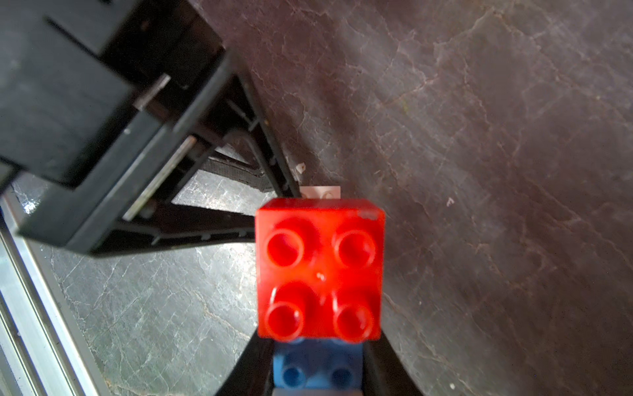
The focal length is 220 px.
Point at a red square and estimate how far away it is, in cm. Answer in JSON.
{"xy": [328, 271], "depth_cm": 5.9}
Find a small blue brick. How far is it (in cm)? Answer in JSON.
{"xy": [311, 363], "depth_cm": 7.4}
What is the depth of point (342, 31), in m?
0.161
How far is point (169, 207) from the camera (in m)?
0.078
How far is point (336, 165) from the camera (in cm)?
15.8
